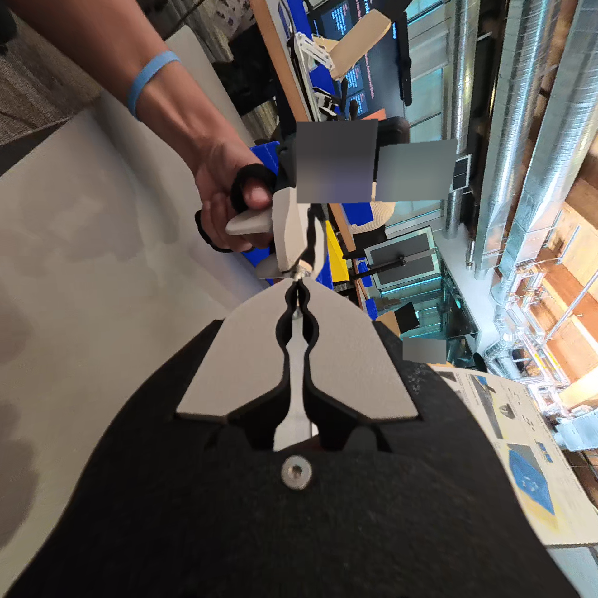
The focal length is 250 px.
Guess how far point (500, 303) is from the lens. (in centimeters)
453.1 cm
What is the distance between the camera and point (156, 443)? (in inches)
2.3 in
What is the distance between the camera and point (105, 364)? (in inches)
7.7 in
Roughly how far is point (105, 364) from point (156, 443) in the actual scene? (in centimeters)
18.3 cm
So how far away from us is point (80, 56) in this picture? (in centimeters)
22.1 cm
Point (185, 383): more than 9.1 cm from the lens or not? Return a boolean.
false
